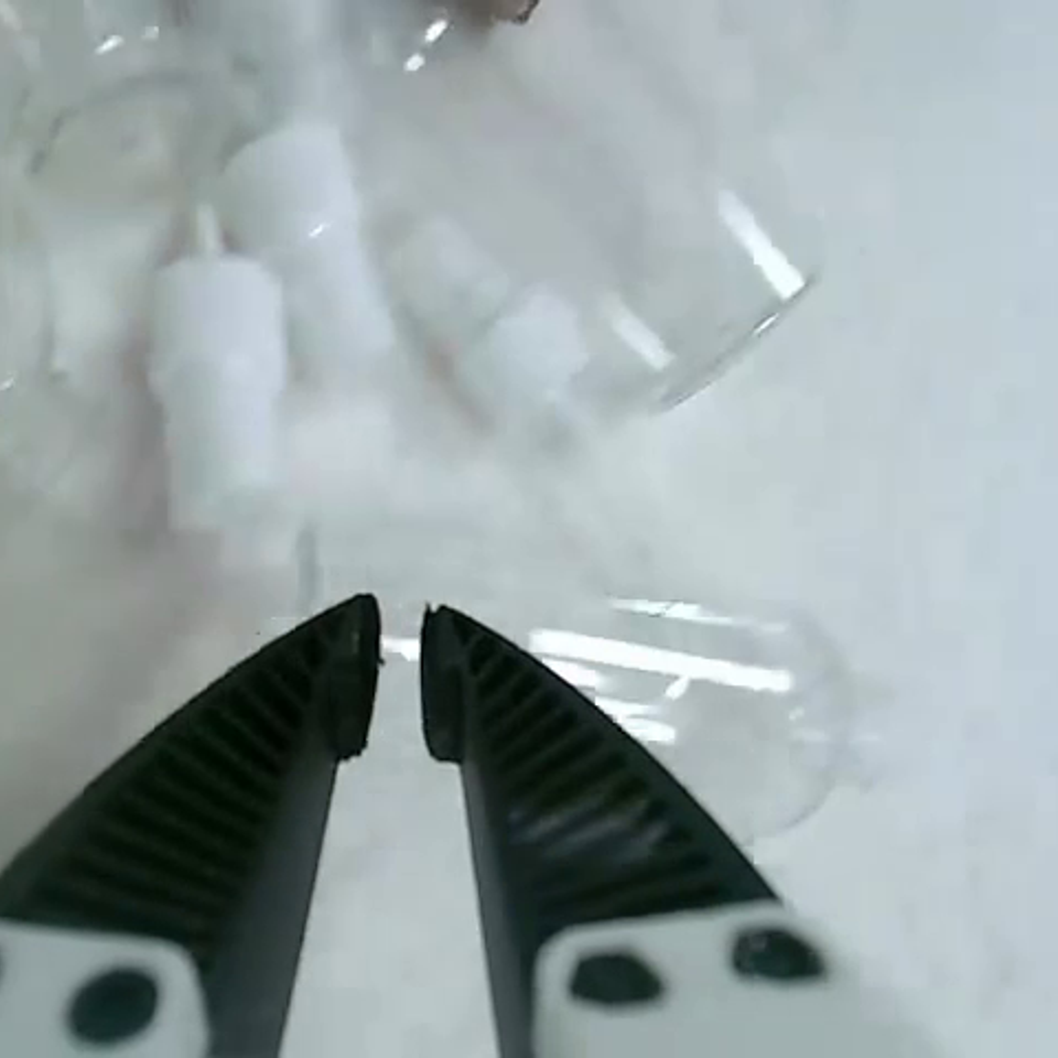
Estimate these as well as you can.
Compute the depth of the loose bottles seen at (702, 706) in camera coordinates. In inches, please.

8.1 inches.

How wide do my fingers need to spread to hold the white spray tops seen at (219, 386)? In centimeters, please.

2.3 centimeters.

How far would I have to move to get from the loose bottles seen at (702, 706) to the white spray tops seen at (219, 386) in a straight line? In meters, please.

0.116 meters.

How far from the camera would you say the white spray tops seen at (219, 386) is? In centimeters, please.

17.2 centimeters.

